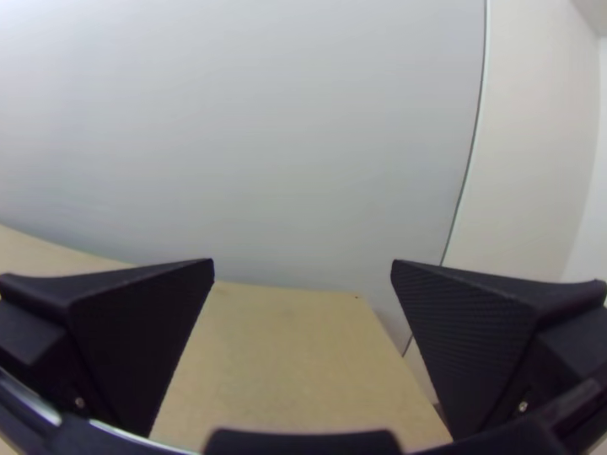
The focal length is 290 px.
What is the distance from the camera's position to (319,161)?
0.614m

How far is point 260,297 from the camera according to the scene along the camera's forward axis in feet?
1.864

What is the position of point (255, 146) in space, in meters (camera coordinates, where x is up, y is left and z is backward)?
(0.167, 0.099, -0.577)

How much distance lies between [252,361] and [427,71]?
711mm

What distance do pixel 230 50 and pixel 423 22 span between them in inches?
18.57

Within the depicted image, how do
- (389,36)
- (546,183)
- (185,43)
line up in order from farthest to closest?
(546,183), (389,36), (185,43)

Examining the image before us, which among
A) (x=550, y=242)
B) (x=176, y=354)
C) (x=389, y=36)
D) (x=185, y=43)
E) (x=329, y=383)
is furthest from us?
(x=550, y=242)

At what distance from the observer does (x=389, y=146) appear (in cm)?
63.2

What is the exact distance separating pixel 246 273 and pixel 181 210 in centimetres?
20.9

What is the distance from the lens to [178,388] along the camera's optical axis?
311 millimetres

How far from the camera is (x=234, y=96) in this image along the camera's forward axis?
1.747 feet

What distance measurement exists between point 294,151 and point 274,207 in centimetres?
13.0

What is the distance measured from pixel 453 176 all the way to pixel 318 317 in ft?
1.663

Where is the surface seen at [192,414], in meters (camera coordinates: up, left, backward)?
(-0.231, 0.131, -0.278)

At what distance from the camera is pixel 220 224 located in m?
0.621

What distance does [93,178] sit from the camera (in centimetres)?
52.5

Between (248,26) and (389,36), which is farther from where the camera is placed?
(389,36)

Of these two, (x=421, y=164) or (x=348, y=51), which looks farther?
(x=421, y=164)

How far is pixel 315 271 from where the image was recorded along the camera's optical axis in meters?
0.705

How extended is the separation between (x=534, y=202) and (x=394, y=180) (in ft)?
1.637

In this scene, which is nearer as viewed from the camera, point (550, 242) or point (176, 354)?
point (176, 354)

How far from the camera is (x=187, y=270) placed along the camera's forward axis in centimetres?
8.7

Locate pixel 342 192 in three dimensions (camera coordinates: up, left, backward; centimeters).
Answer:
(7.9, -8.9, -64.9)
